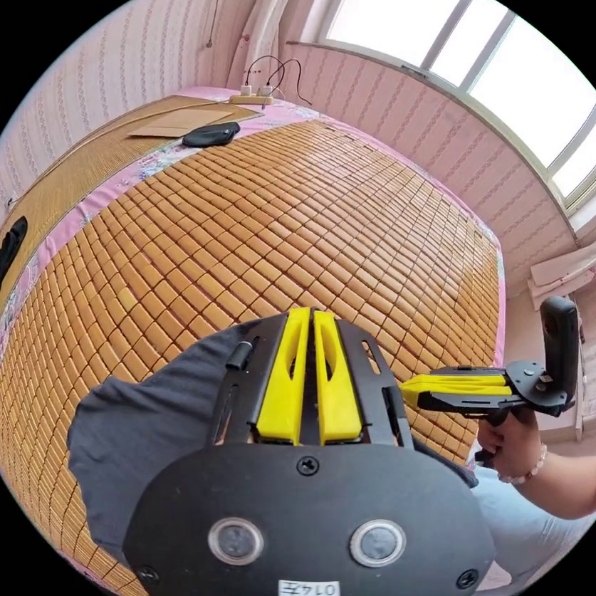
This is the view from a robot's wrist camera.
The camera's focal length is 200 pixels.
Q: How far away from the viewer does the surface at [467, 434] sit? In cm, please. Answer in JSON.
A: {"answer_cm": 24.4}
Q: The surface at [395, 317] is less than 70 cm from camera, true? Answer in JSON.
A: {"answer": true}
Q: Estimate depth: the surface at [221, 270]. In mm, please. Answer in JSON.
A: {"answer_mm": 311}
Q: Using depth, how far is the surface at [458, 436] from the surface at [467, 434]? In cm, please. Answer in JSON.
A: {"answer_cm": 3.0}
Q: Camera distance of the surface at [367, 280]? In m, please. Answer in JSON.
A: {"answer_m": 0.351}
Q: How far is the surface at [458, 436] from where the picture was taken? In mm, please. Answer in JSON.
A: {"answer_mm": 241}
